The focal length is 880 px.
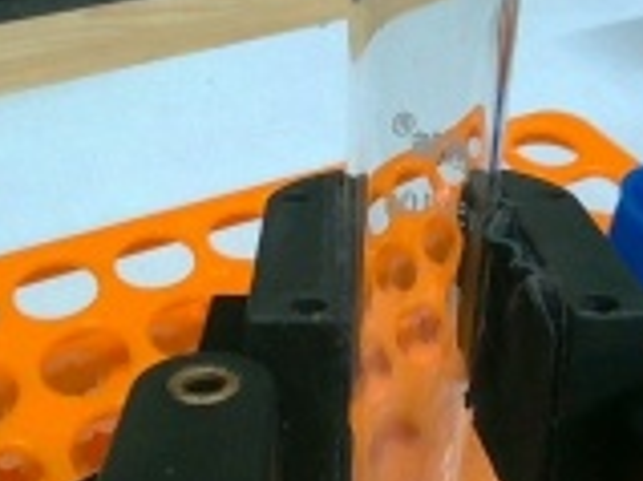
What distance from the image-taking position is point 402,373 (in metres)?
0.09

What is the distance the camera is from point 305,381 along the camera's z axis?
0.247 feet

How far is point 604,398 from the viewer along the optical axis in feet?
0.23

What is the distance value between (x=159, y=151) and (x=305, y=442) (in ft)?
0.81

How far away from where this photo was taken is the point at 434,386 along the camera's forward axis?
87mm

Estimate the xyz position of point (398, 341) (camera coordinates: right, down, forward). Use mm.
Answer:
(7, 10, 84)

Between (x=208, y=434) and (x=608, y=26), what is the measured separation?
38.7 cm

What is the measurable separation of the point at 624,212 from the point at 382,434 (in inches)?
1.79

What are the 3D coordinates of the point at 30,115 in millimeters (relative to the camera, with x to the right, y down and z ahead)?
(-109, -47, 328)

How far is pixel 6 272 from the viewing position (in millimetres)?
195

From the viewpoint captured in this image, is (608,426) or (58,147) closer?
(608,426)

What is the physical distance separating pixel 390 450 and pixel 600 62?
1.069ft

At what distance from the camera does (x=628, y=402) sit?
69 millimetres

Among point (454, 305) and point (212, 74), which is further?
point (212, 74)

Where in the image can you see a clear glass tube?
(430, 115)

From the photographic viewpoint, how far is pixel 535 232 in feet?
0.26

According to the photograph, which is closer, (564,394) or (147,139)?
(564,394)

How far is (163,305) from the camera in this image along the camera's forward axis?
0.19 metres
